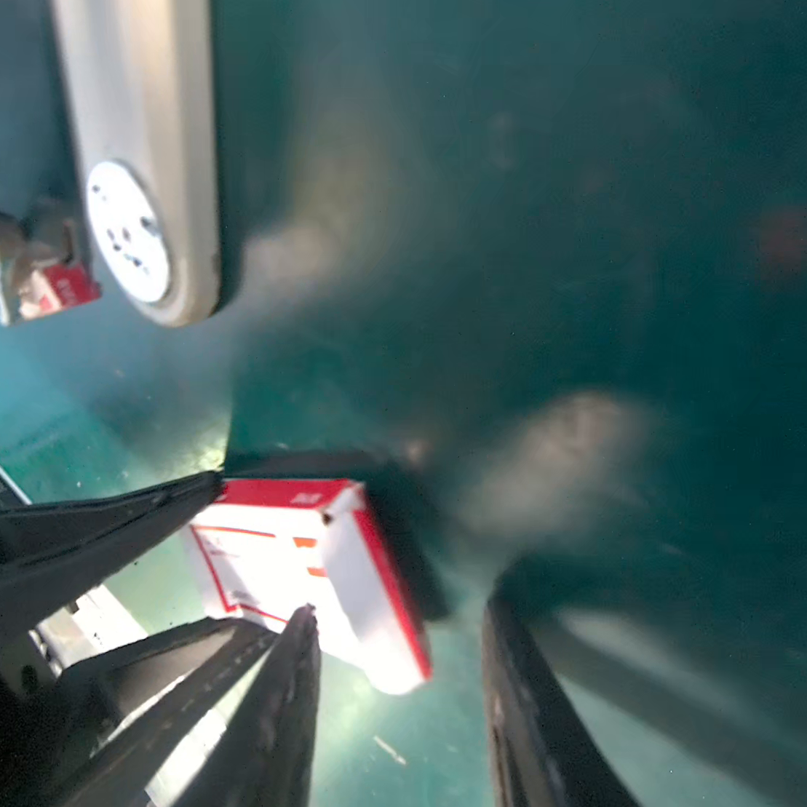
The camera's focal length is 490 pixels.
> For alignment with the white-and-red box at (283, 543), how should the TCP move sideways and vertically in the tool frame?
Left: 0.9 inches, then up: 0.3 inches.
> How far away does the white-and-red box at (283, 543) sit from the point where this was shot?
4.0 inches.
